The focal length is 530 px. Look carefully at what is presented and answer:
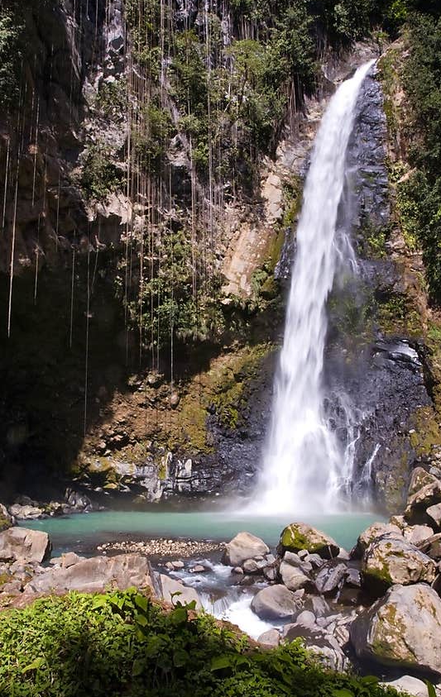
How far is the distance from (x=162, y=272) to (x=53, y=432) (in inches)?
238

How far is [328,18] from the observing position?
2239cm

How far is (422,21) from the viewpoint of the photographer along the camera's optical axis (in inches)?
797

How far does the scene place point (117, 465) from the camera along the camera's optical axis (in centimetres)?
1630

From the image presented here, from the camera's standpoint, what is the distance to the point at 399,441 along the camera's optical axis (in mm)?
14388

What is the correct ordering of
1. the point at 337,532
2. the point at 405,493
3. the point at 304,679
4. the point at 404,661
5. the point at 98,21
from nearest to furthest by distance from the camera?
1. the point at 304,679
2. the point at 404,661
3. the point at 337,532
4. the point at 405,493
5. the point at 98,21

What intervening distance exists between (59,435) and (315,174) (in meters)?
12.0

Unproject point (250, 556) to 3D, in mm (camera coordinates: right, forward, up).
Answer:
(526, 9058, -3693)

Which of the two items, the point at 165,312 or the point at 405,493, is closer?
the point at 405,493

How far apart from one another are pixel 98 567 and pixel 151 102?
1454cm

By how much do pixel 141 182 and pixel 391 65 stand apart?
33.6 ft

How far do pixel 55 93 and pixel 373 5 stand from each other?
50.3 ft

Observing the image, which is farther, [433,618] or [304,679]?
[433,618]

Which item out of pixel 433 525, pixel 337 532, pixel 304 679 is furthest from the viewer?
pixel 337 532

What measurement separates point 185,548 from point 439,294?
10.7 metres

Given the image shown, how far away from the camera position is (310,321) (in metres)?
16.8

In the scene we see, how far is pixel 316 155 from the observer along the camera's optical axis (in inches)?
762

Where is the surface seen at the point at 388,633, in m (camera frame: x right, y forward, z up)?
(1.72, 5.19, -2.94)

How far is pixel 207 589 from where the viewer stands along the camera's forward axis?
313 inches

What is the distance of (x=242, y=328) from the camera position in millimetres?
17124

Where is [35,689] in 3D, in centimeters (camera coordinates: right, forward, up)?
(-94, 247, -173)

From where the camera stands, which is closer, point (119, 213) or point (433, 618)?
point (433, 618)

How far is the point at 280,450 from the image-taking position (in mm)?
15913
